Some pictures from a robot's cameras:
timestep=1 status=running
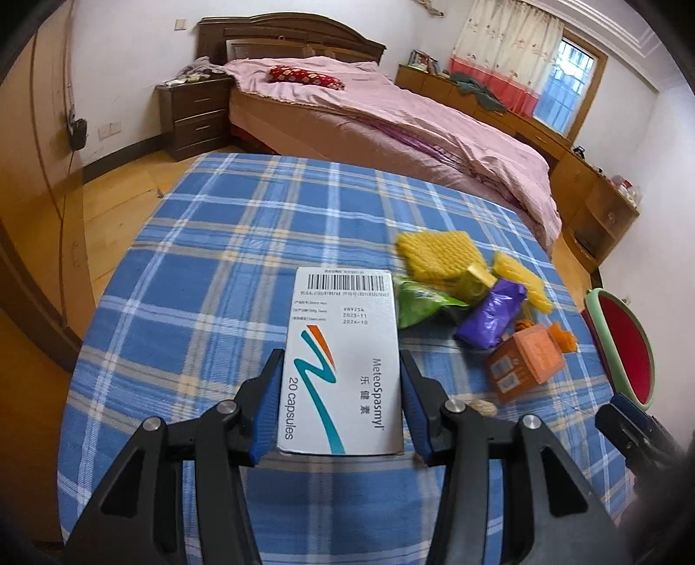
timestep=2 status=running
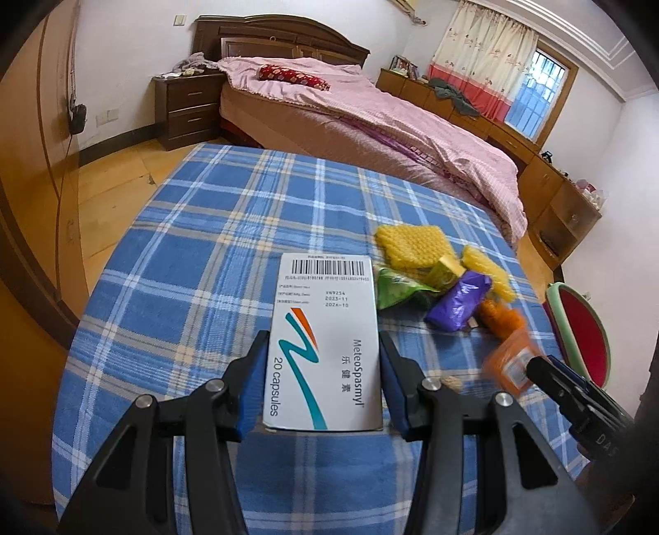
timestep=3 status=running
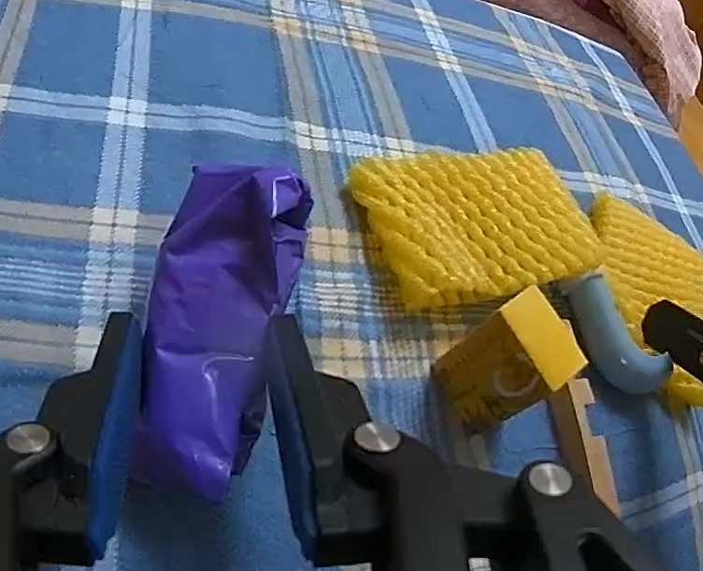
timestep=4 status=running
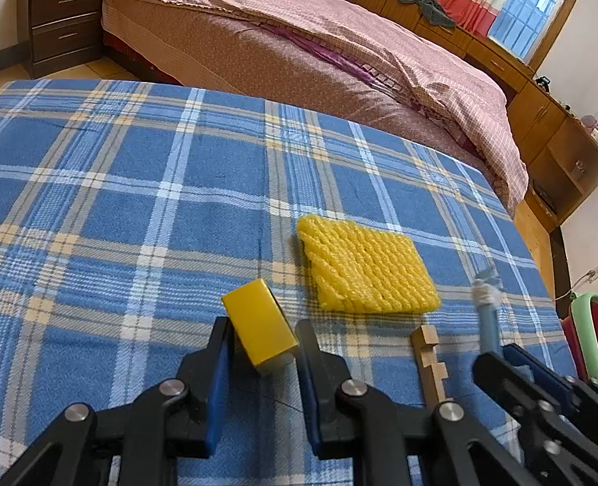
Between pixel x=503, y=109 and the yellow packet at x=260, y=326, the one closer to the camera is the yellow packet at x=260, y=326.
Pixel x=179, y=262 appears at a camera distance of 14.5 cm.
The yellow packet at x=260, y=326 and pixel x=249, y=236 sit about 7.4 cm from each other.
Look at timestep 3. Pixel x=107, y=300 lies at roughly 14.0 cm from the camera.
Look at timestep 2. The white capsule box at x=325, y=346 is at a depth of 10.5 cm.
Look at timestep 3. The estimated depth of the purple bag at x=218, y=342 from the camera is 11.6 cm.
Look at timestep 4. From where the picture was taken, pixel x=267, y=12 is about 79.8 cm away.
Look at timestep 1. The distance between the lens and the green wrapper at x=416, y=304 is 18.6 cm.
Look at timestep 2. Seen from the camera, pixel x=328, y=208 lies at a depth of 29.2 cm.
